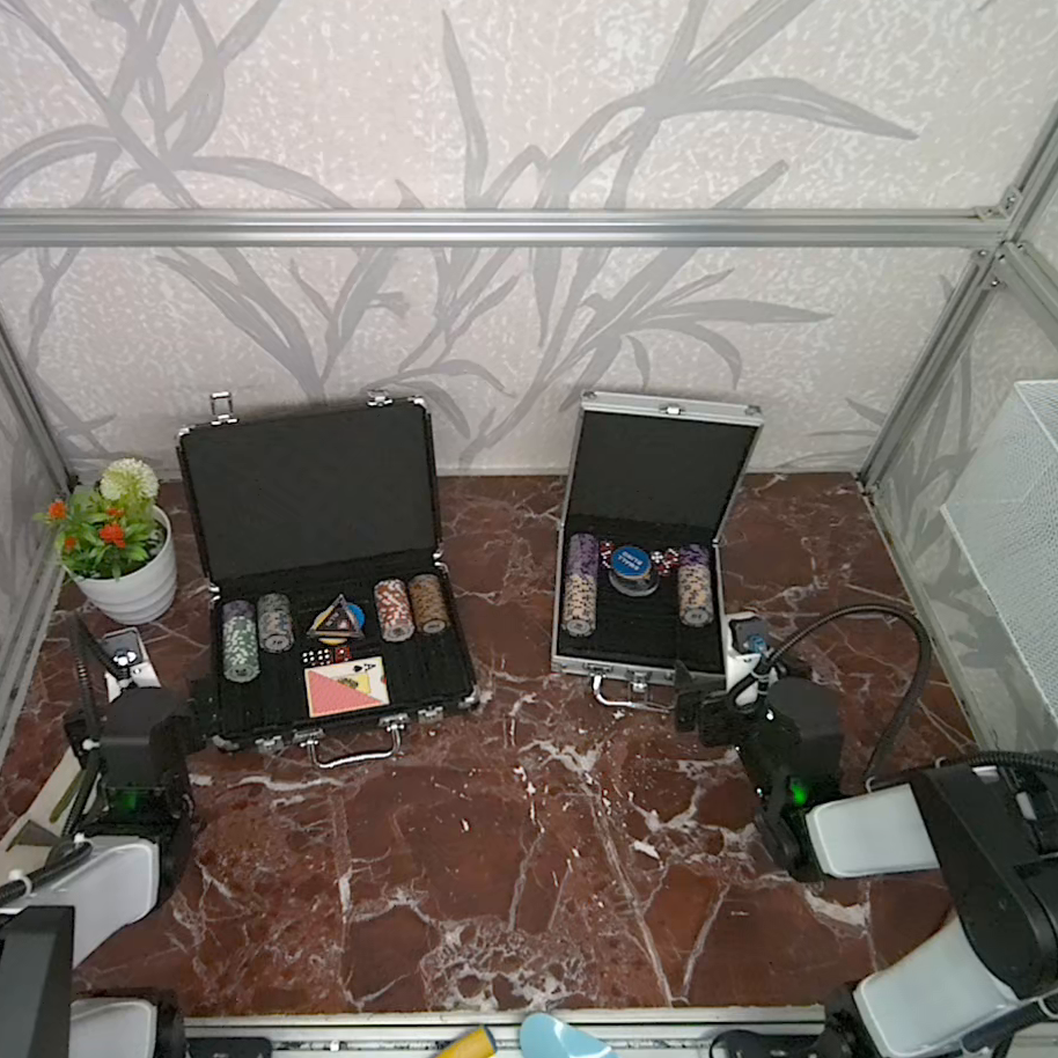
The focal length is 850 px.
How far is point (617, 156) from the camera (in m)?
0.924
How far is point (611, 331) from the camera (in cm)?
109.9
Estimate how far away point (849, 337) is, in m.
1.101
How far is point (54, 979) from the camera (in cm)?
44.8
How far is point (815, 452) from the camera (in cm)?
125.9
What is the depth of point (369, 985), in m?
0.808
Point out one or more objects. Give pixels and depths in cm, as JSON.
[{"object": "silver aluminium poker case", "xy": [649, 498], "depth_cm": 106.6}, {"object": "potted plant red flowers", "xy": [114, 531], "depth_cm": 96.3}]
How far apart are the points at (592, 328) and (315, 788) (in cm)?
66.1
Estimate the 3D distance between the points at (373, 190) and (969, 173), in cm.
65.6
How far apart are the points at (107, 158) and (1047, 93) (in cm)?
97.9
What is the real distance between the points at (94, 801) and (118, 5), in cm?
73.0
